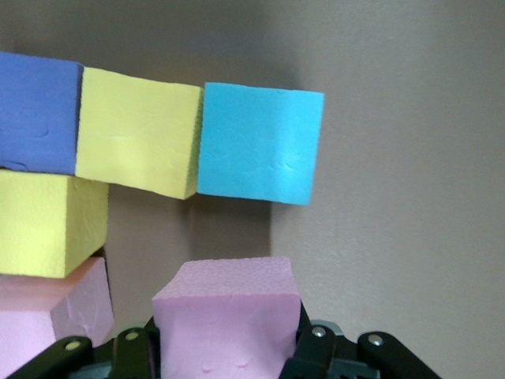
Should I tell a person facing the camera to turn to their left from the pink block at (226, 313) to find the yellow block at (140, 124)? Answer: no
To slide the yellow block at (140, 124) horizontally in the image until it touches the light blue block at (260, 132), which way does the yellow block at (140, 124) move, left or right? Answer: right
